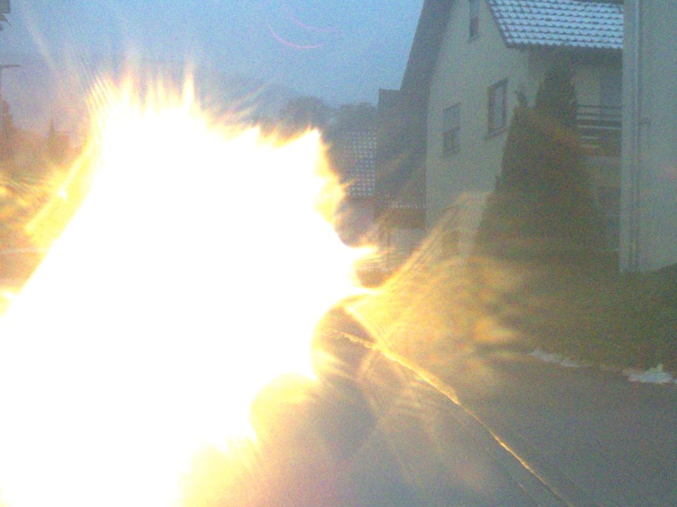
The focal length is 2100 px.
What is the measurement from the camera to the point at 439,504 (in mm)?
12281

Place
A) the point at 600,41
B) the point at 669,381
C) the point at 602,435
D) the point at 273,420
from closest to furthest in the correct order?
the point at 602,435, the point at 273,420, the point at 669,381, the point at 600,41

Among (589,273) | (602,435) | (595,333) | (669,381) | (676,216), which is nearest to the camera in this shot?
(602,435)

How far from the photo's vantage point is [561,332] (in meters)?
29.5

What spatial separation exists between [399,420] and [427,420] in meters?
0.25

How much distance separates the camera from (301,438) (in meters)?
16.8

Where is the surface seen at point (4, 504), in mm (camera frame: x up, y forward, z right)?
(-1493, 12497, -1997)

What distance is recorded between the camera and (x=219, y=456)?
15208mm

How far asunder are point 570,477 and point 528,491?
636 mm

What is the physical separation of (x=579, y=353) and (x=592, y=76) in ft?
79.4

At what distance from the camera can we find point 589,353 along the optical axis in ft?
88.9

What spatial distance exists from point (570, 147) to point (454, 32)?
14952 mm

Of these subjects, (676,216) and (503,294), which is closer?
(676,216)

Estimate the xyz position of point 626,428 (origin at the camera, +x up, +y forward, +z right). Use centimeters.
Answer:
(-144, 1731, 238)

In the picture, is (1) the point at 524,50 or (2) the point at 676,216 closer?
(2) the point at 676,216

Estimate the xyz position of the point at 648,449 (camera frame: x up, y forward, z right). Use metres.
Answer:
(-1.44, 15.47, 2.29)

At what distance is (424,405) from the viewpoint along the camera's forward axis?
1979 centimetres

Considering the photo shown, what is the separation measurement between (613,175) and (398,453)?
1425 inches

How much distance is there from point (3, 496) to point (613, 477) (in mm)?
3928

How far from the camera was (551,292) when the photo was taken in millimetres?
31878

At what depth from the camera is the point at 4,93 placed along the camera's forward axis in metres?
61.8

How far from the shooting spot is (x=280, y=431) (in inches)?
715
